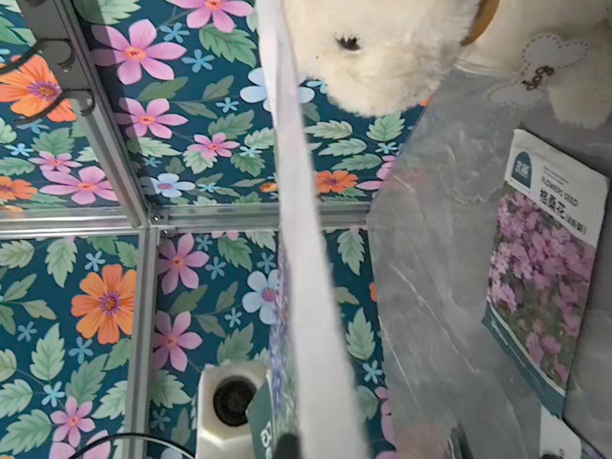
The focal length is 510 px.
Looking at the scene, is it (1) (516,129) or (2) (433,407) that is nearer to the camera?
(1) (516,129)

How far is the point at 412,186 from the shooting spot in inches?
25.66

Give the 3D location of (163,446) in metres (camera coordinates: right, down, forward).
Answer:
(-0.216, 0.301, 0.809)

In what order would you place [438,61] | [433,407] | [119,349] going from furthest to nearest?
[119,349], [433,407], [438,61]

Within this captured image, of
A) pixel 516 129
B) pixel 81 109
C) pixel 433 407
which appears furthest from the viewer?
pixel 433 407

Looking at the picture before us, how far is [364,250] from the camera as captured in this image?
0.91 m

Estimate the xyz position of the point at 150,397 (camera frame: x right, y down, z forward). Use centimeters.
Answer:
(-24.3, 24.0, 82.6)

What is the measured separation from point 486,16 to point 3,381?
0.86 m

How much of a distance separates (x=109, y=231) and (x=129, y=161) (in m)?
0.21

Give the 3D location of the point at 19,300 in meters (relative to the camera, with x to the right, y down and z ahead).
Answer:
(-0.470, 0.104, 0.845)

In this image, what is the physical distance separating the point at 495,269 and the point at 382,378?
451 millimetres

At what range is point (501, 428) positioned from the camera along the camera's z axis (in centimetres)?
46.7

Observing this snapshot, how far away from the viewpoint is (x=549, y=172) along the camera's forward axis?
364 millimetres

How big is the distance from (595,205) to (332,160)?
18.24 inches

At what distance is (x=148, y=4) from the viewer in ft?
1.49

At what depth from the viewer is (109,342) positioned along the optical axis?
0.84 metres

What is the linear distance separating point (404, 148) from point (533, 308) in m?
0.33

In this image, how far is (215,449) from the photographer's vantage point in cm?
23.8

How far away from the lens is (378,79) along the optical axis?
0.23 meters

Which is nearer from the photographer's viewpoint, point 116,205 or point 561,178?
point 561,178

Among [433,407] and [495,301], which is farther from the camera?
[433,407]

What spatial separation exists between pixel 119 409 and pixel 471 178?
2.080 feet

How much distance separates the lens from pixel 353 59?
0.737 feet
